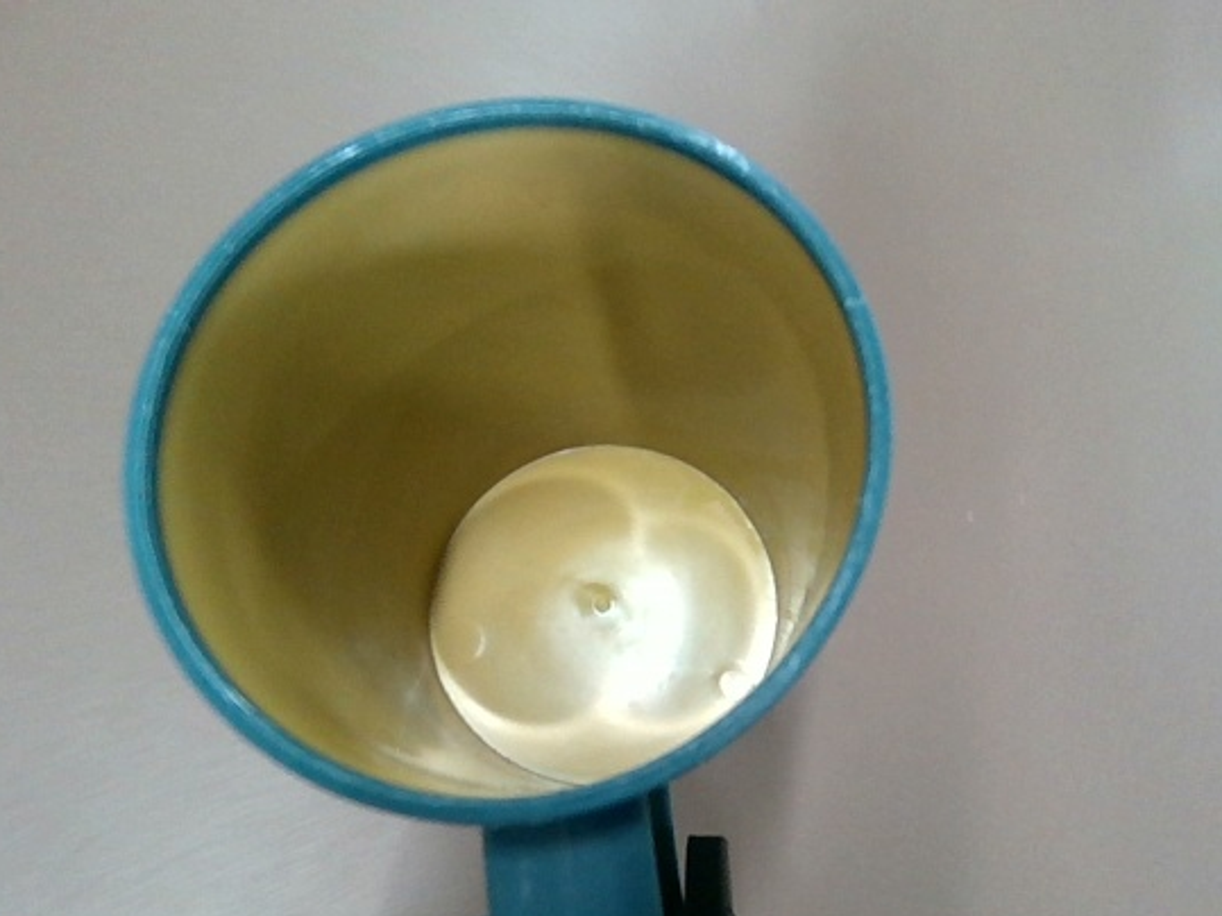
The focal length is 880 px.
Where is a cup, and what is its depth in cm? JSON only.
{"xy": [508, 431], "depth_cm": 15.5}
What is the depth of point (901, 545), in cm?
25.4
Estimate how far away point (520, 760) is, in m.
0.155
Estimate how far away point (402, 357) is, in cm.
12.2
